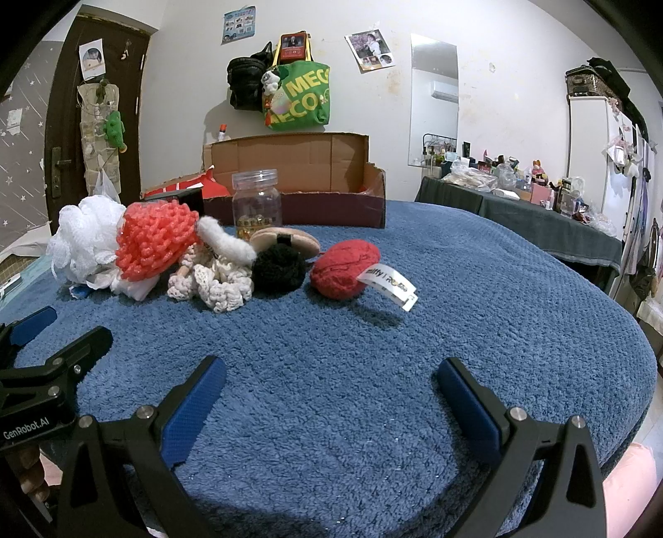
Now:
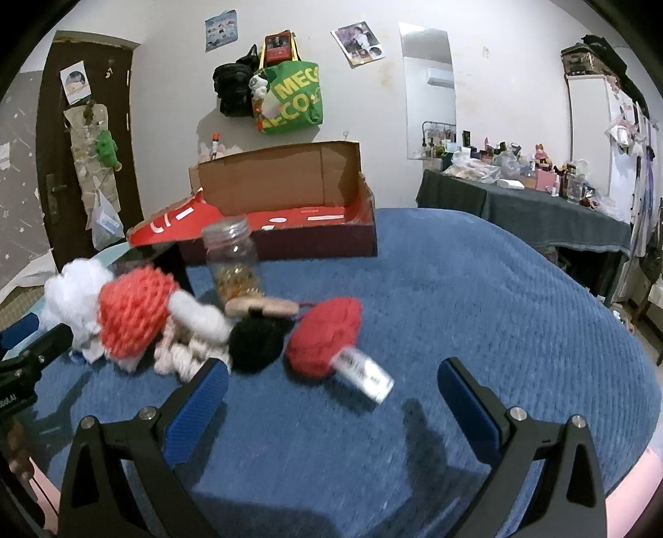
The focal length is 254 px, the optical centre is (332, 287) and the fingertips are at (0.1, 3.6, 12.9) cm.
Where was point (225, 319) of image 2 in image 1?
[250, 247]
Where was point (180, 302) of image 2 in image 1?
[209, 222]
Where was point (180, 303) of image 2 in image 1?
[210, 222]
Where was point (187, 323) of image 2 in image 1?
[215, 241]
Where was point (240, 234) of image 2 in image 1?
[269, 180]
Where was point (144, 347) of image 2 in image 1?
[162, 269]
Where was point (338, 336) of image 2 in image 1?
[365, 257]
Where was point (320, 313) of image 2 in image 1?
[344, 245]
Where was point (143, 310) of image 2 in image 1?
[169, 231]
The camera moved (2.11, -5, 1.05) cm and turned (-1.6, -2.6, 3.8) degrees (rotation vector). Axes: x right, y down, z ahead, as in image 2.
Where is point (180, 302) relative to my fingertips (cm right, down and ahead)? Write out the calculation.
Match in image 1: (209, 222)
Lens distortion: too large to triangulate
Estimated depth ≈ 13.8 cm
Right of the camera ≈ -9.5 cm
Down from the camera ≈ 0.9 cm
From the fingertips = (right, down, depth) − fingertips = (-9.5, 0.9, 13.8) − (0.1, 3.6, 12.9) = (-9.6, -2.7, 0.9) cm
Would closing now pinch that exact spot? no
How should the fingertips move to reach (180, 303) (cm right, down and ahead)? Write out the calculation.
Match in image 1: (210, 222)
Lens distortion: too large to triangulate
Estimated depth ≈ 13.8 cm
Right of the camera ≈ -9.5 cm
Down from the camera ≈ 1.0 cm
From the fingertips = (right, down, depth) − fingertips = (-9.5, 1.0, 13.8) − (0.1, 3.6, 12.9) = (-9.6, -2.6, 0.9) cm
Would closing now pinch that exact spot? no
